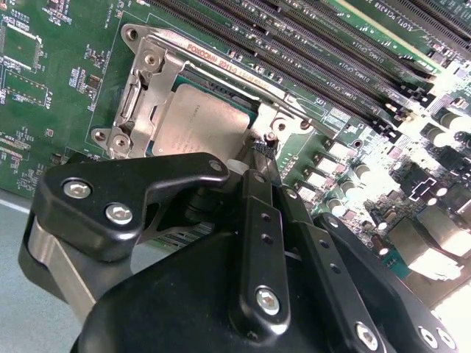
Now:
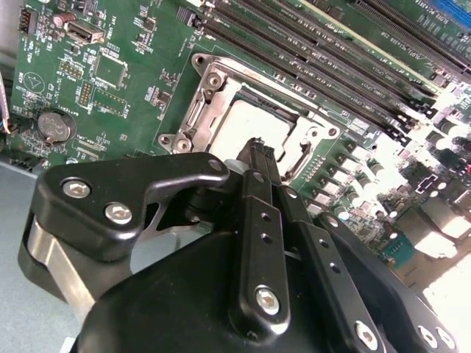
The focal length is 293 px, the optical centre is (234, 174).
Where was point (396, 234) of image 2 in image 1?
[387, 250]
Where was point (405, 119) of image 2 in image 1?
[394, 109]
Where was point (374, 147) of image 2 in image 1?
[358, 144]
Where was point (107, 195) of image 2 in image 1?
on the gripper
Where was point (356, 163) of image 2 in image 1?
[336, 164]
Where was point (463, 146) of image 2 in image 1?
[467, 143]
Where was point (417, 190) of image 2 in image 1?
[411, 196]
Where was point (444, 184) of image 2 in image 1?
[444, 190]
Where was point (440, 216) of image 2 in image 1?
[440, 229]
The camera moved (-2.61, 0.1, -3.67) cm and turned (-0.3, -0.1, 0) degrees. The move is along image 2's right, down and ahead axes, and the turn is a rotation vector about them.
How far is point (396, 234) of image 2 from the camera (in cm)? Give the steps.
Same point in image 1: (387, 250)
Lens distortion: small
Corrected for the turn = (387, 250) rotated by (0.3, 0.1, 0) degrees = (387, 248)
Parallax in y = 248 - 234 = 14 px
Pixels from centre = 248 - 174 = 74 px
Depth = (focal length * move down - pixels from centre * move ahead) / parallax = (293 * 0.1 - 74 * (-3.67)) / 14 = (29.3 - (-271.58)) / 14 = 300.88 / 14 = 21.5 cm
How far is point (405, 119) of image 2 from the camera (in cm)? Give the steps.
Same point in image 1: (394, 109)
Lens distortion: small
Corrected for the turn = (394, 109) rotated by (0.3, 0.1, 0) degrees = (395, 107)
Parallax in y = 107 - 119 = -12 px
Pixels from centre = 107 - 174 = -67 px
Depth = (focal length * move down - pixels from centre * move ahead) / parallax = (293 * 0.1 - (-67) * (-3.67)) / (-12) = (29.3 - 245.89) / (-12) = -216.59 / (-12) = 18.0 cm
